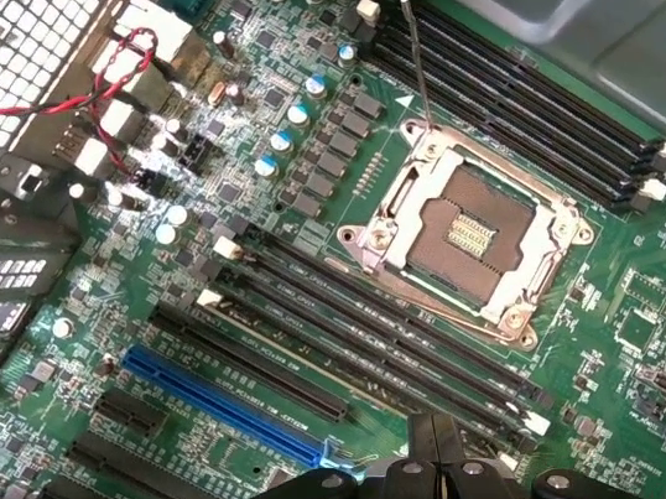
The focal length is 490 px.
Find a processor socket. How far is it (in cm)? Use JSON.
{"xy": [464, 233], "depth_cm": 22.3}
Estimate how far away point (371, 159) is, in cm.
22.1
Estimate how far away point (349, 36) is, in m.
0.22
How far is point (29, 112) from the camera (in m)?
0.11
